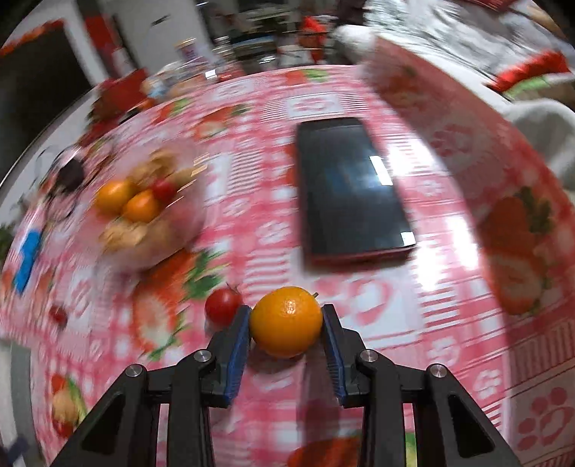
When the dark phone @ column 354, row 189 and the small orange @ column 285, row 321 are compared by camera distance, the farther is the dark phone.
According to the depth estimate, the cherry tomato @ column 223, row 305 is 12.0 centimeters from the camera.
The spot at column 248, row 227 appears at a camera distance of 17.0 centimeters.
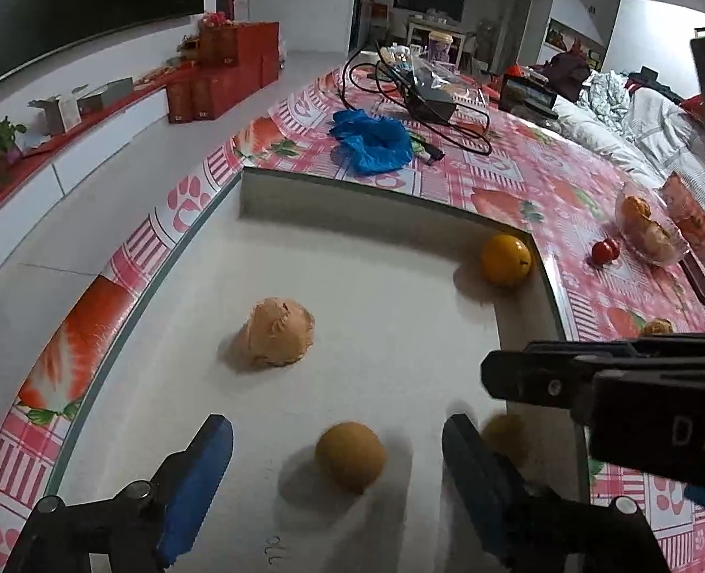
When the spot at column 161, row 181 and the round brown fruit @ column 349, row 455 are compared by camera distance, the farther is the spot at column 161, row 181.
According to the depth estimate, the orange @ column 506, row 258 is 20.0 centimeters from the camera.
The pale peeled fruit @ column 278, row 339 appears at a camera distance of 14.6 centimeters.
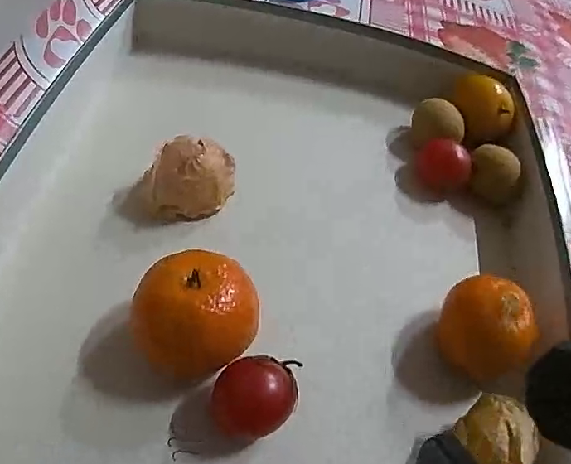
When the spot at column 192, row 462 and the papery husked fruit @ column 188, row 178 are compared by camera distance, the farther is the papery husked fruit @ column 188, row 178.
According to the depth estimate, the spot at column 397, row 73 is 25.5 centimeters from the camera.
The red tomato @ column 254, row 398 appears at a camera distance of 13.2 centimeters.
